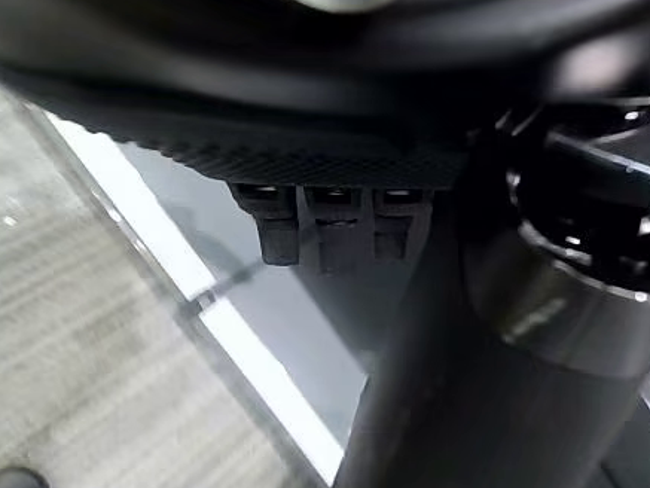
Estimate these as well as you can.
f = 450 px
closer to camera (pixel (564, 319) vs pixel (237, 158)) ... Pixel (564, 319)
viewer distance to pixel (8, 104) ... 59 cm
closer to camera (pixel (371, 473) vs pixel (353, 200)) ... Pixel (371, 473)
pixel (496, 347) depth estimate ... 6 cm
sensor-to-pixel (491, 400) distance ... 6 cm
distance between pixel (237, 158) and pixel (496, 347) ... 5 cm
